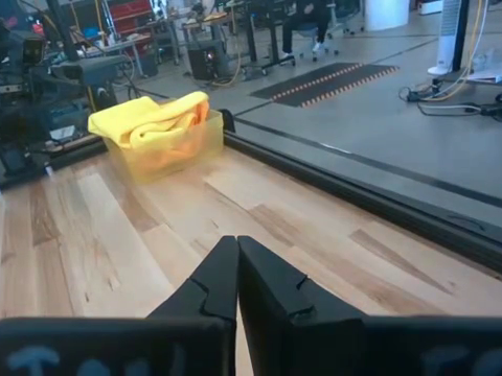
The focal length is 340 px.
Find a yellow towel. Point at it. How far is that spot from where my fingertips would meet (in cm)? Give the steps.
Where the fingertips would meet: pixel (236, 248), depth ≈ 10.9 cm
Yellow towel: pixel (140, 123), depth ≈ 57.3 cm
Forward = object depth − fingertip depth = 57.3 − 10.9 = 46.4 cm
Right of the fingertips ≈ -11.6 cm
Down from the fingertips ≈ -13.1 cm
Straight-line distance = √(forward² + right² + down²) = √(46.4² + (-11.6)² + (-13.1)²) = 49.6 cm
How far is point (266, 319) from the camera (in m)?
0.07
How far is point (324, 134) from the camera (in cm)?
262.7
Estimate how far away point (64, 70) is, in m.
0.63
